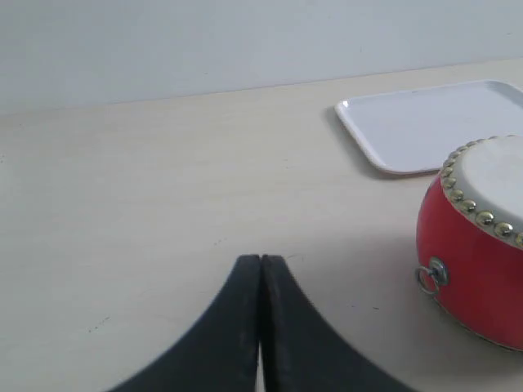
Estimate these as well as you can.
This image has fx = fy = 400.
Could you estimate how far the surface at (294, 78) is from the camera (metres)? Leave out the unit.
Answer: 0.678
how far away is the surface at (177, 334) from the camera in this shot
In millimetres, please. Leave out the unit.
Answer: 301
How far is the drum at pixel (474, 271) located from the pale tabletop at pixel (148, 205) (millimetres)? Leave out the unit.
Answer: 314
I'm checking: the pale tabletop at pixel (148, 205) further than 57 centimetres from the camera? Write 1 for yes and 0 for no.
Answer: 0
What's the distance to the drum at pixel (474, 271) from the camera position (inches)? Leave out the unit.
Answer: 9.5
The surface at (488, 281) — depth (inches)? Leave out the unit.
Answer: 9.3
